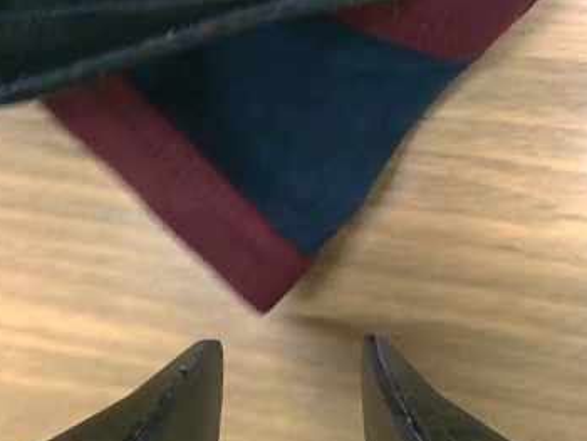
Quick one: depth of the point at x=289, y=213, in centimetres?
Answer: In this image, the depth of the point at x=289, y=213 is roughly 15.2 centimetres.
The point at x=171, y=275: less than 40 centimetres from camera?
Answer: yep
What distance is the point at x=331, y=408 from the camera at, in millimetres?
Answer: The camera is separated from the point at x=331, y=408 by 172 millimetres.
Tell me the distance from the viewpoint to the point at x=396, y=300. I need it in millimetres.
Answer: Seen from the camera, the point at x=396, y=300 lies at a depth of 158 millimetres.
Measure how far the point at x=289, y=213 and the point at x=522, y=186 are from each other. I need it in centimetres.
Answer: The estimated distance from the point at x=522, y=186 to the point at x=289, y=213 is 5.1 centimetres.
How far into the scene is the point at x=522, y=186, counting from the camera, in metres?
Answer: The camera is separated from the point at x=522, y=186 by 0.141 metres.
